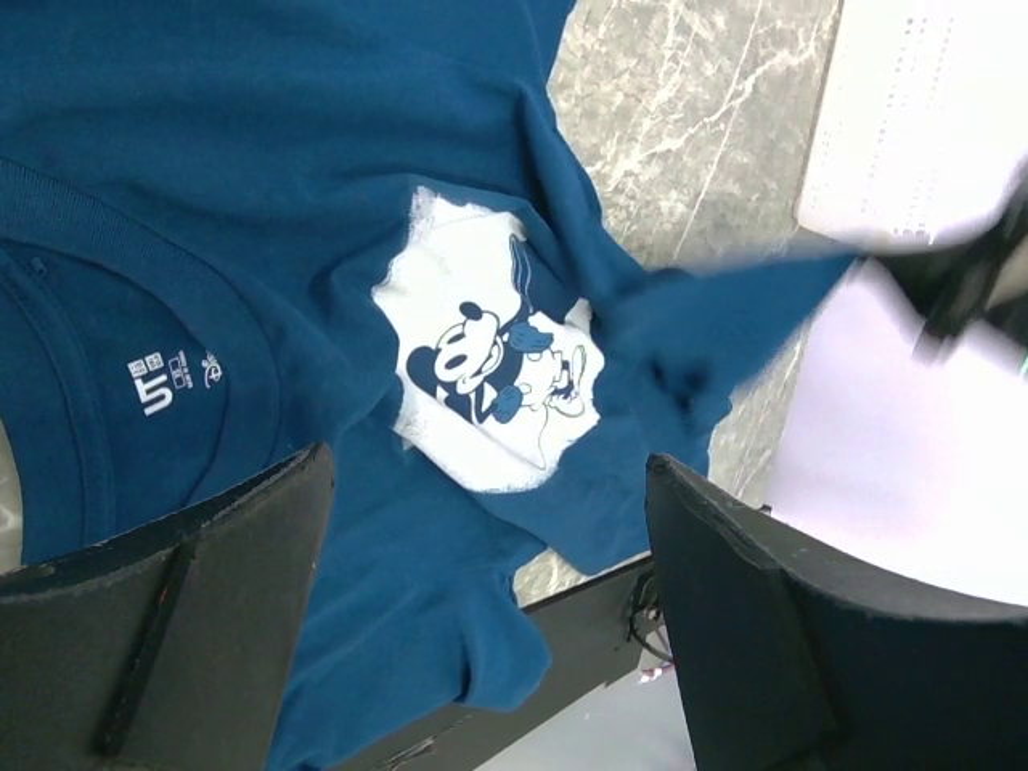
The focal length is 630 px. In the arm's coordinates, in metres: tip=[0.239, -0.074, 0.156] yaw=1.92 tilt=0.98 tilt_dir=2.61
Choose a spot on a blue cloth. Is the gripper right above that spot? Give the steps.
Blue cloth: pixel (297, 224)
Where the gripper would land: (215, 354)
Error right in the image: about 0.037 m
Error up in the image: about 0.047 m
Image right, in the arm's axes = (cos(yaw), sin(yaw)) = (cos(1.92), sin(1.92)) = (-0.342, 0.940)
Image up, in the arm's axes = (-sin(yaw), cos(yaw)) = (-0.940, -0.342)
Move = error right * image right + error up * image up = 0.037 * (-0.342, 0.940) + 0.047 * (-0.940, -0.342) = (-0.057, 0.019) m
Target = tip + move = (0.239, -0.074) + (-0.057, 0.019) = (0.182, -0.055) m
Distance to move = sqrt((-0.057)^2 + 0.019^2) = 0.060 m
Lined up (within 0.02 m)? 0.060 >= 0.02, so no
